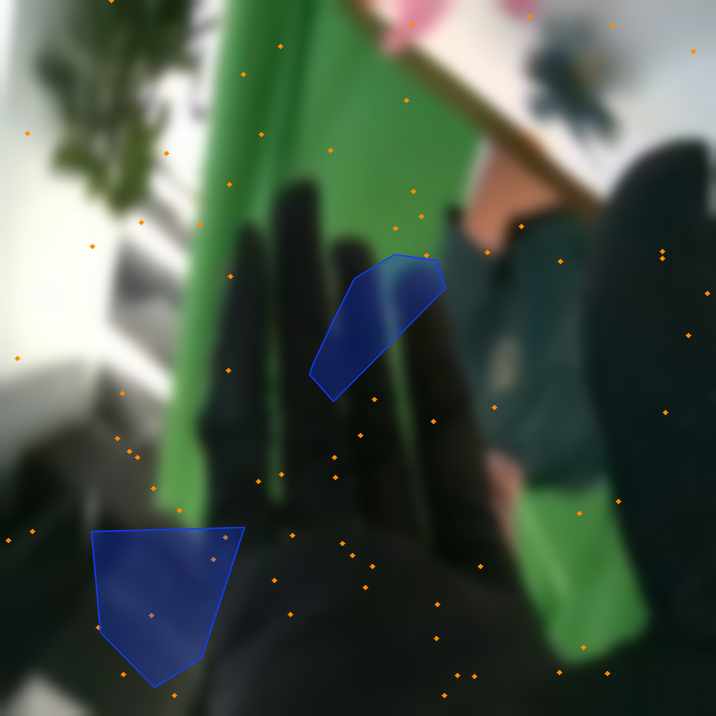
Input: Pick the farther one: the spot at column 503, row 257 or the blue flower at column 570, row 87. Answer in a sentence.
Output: The spot at column 503, row 257 is deeper.
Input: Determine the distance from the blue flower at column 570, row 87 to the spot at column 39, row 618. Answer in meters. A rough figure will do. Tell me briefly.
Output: 2.5 m
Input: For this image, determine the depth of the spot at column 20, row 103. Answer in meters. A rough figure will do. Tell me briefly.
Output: Close to 1.8 m.
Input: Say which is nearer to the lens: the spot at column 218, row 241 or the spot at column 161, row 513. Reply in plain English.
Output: The spot at column 218, row 241, by the look of it.
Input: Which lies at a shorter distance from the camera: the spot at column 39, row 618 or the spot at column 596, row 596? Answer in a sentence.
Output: It looks like the spot at column 596, row 596 is nearer.
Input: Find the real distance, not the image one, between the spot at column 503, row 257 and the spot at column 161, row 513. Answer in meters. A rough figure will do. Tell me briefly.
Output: Straight line: 2.6 m.
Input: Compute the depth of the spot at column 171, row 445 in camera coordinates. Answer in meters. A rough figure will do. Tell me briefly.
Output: Roughly 1.4 m from the viewpoint.
